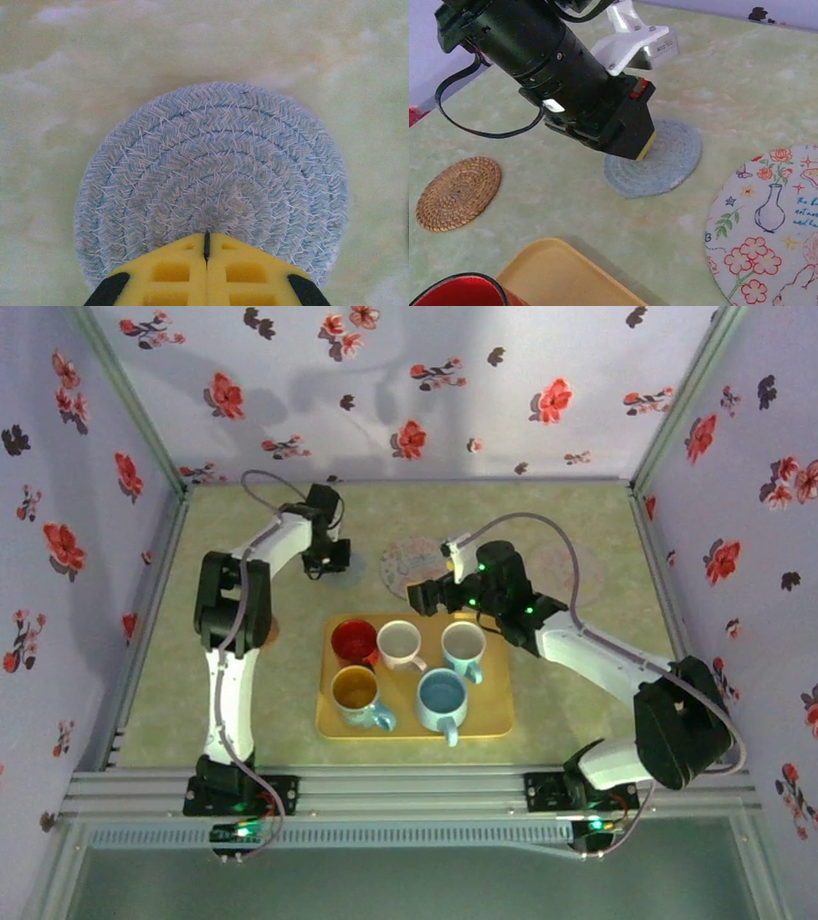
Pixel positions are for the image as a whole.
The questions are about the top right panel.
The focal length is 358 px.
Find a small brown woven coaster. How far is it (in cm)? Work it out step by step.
Location: (459, 192)
Edge pixels: (420, 224), (498, 164)
Apparent span = √((498 - 420)² + (224 - 164)²) = 98 px
Actual span ≈ 11.0 cm
Distance from the camera = focal length × actual span / apparent span = 358 × 11.0 / 98 = 40.2 cm
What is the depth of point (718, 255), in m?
0.297
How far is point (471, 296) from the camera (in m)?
0.254
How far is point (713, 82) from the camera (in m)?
0.435
